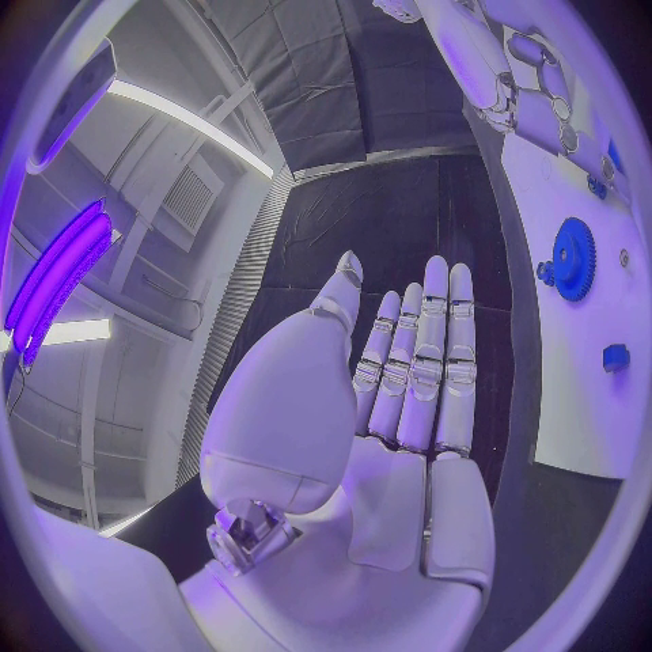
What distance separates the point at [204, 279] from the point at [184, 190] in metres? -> 0.94 m
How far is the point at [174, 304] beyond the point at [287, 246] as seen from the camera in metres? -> 0.43 m
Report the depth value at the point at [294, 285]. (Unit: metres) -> 1.04 m
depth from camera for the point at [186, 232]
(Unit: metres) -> 1.65 m
